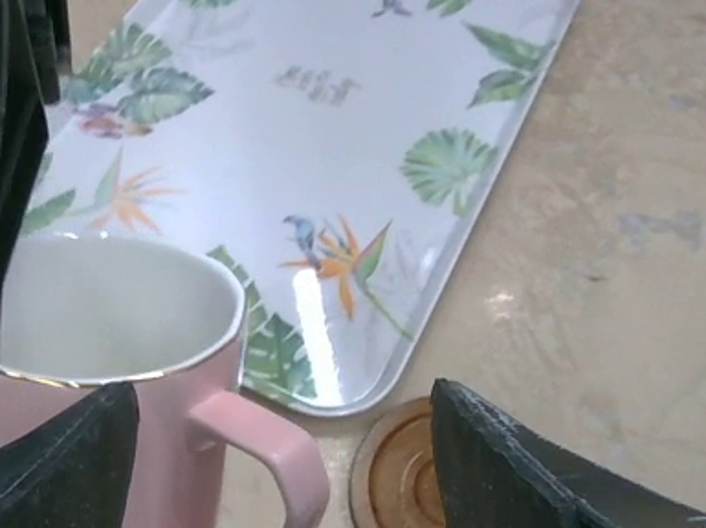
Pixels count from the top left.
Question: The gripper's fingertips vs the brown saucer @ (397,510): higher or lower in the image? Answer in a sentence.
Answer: In the image, the gripper's fingertips appear higher than the brown saucer @ (397,510).

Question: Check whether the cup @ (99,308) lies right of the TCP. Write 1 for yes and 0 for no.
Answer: 0

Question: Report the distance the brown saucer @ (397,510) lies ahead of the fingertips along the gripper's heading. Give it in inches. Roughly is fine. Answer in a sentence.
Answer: Ignoring sideways offset, the brown saucer @ (397,510) is ahead of the fingertips along the gripper's axis by 3 inches.

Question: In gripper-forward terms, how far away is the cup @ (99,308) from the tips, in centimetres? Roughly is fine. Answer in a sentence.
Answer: The axial distance from the jaws to the cup @ (99,308) is 6 centimetres.

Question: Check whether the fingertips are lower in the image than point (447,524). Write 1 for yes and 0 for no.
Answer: 0.

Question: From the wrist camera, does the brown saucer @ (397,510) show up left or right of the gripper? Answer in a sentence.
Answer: Relative to the gripper, the brown saucer @ (397,510) is on the right.

